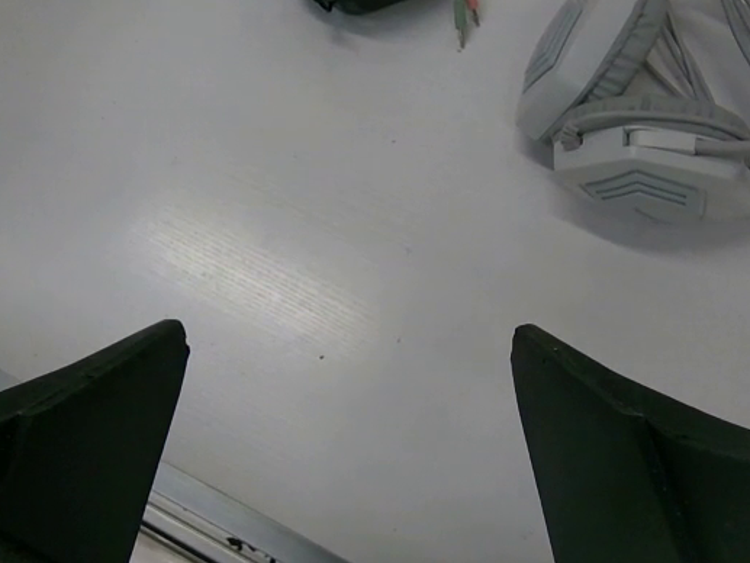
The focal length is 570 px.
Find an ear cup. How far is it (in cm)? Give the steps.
Location: (701, 118)
Opposite edges: (564, 124), (738, 115)
Size in the image = √((738 − 564)² + (124 − 115)²) = 174 px
Actual size ≈ 9.1 cm
Distance = focal length × actual size / size in the image = 570 × 9.1 / 174 = 29.8 cm
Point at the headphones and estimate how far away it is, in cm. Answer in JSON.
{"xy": [669, 157], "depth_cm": 29.6}
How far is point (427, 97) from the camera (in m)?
0.420
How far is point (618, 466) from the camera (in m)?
0.086
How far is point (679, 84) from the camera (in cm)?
40.1
